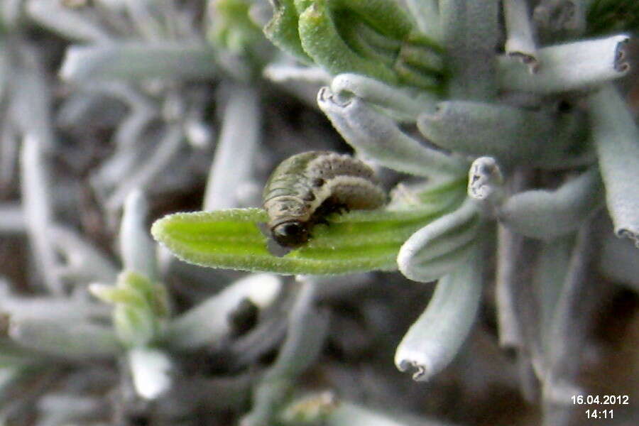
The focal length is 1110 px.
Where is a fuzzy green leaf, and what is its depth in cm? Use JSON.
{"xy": [313, 257], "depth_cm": 5.2}
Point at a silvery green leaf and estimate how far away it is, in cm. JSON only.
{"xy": [138, 61], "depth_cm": 7.3}
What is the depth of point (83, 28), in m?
0.079
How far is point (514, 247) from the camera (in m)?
0.061
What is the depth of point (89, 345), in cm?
6.7
